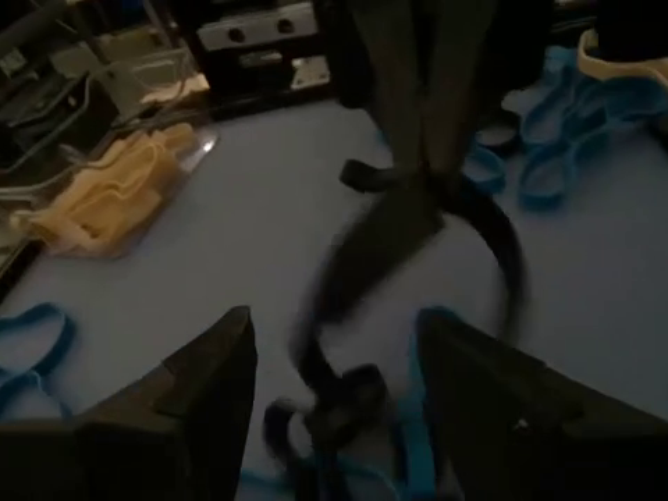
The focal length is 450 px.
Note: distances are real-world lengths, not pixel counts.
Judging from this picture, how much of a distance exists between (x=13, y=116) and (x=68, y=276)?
2.130m

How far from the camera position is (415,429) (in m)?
0.228

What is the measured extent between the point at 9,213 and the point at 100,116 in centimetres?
23.3

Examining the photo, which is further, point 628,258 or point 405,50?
point 628,258

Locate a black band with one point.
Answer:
[411,251]

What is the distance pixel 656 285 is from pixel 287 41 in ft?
0.824

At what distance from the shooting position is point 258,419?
11.04 inches

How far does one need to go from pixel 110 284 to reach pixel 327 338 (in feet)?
0.786

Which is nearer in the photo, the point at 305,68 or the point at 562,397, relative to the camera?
the point at 562,397

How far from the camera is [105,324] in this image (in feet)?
1.250

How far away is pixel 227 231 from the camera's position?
0.426 metres

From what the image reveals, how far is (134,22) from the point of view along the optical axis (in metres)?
3.551

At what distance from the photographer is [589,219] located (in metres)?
0.321

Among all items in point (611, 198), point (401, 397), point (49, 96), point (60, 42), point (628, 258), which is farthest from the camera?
point (60, 42)

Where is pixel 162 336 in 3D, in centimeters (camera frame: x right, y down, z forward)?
(-13.9, 6.9, 35.4)

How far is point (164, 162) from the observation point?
0.486 m

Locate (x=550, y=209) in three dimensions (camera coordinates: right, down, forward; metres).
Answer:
(0.156, -0.030, 0.337)

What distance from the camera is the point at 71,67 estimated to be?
345.7 centimetres
